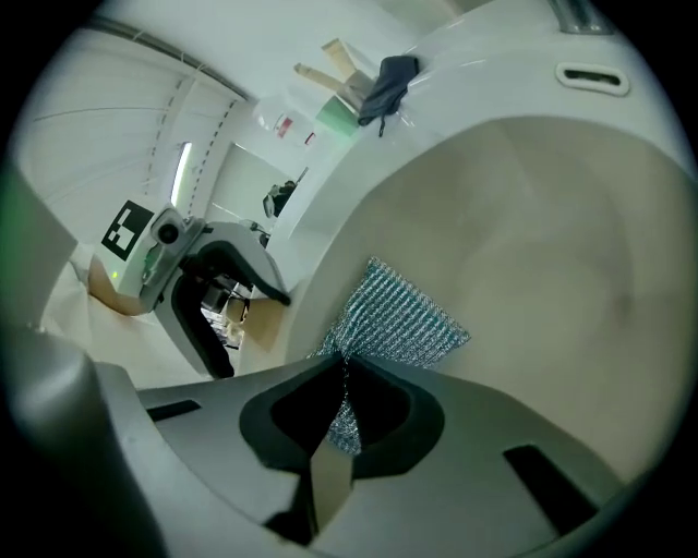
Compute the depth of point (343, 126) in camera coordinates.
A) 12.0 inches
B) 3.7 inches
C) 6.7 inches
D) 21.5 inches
A
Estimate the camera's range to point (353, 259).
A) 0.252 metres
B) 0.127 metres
B
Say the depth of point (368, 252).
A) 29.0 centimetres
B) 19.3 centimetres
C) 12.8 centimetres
C
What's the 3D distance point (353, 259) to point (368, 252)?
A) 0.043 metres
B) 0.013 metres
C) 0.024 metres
B
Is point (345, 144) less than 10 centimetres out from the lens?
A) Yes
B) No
B
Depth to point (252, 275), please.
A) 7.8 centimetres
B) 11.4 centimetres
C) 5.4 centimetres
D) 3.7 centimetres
B
